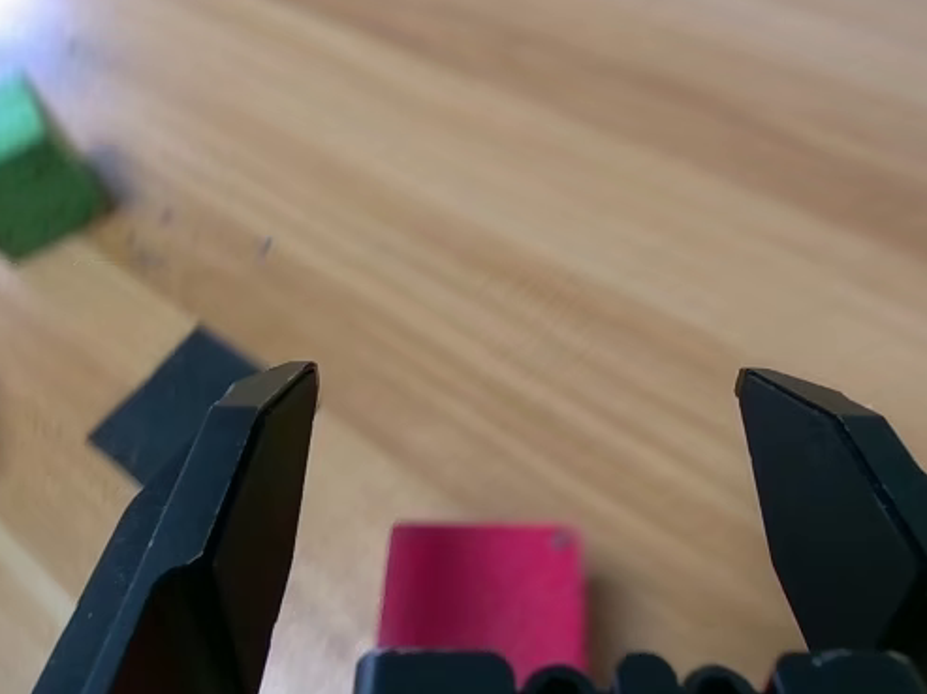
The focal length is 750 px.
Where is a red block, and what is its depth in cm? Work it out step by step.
Location: (487, 593)
Edges: (382, 604), (587, 604)
Span in pixels = 587 − 382 = 205 px
True span ≈ 4.0 cm
Distance = focal length × true span / span in pixels = 750 × 4.0 / 205 = 14.6 cm
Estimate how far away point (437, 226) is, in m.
0.248
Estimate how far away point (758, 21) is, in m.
0.282
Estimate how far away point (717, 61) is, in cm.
27.4
